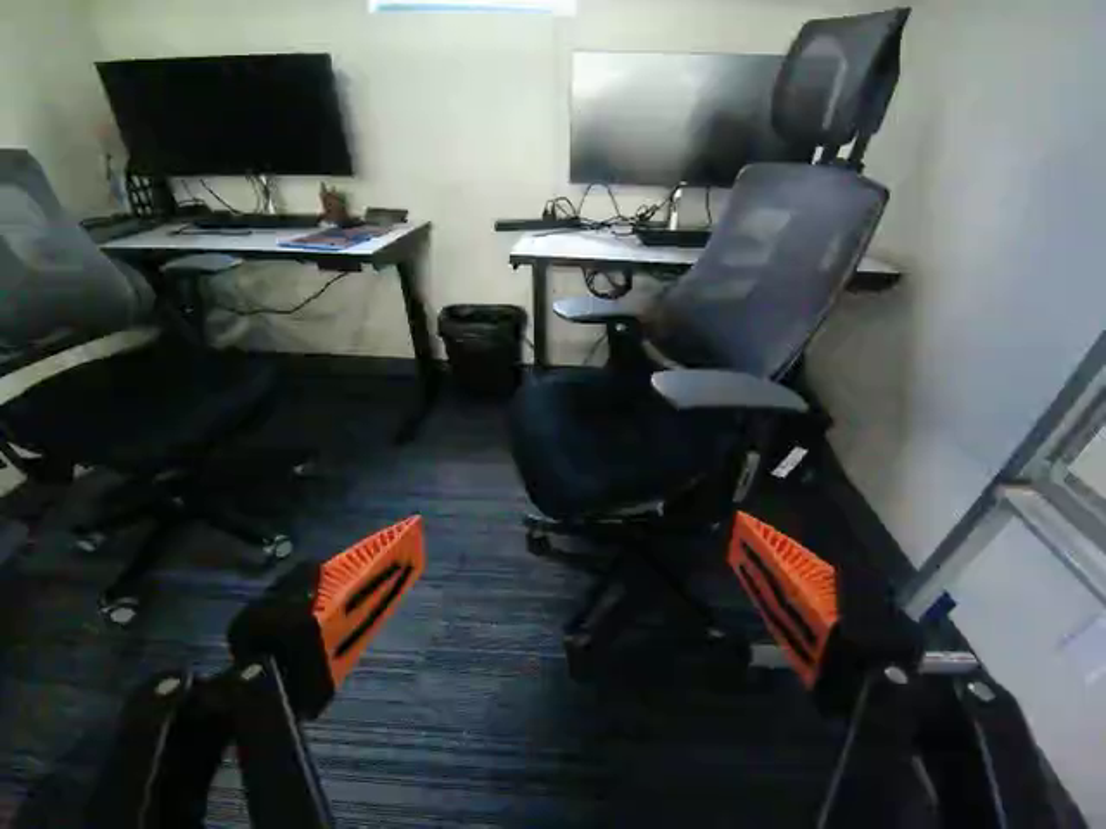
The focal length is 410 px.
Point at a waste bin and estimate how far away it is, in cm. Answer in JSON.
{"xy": [484, 348], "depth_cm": 180.5}
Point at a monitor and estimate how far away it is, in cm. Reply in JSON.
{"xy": [683, 118], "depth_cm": 138.6}
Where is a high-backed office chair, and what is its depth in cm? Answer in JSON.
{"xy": [771, 259], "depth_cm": 77.5}
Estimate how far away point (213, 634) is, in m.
1.034
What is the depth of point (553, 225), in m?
1.625
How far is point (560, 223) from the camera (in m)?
1.631
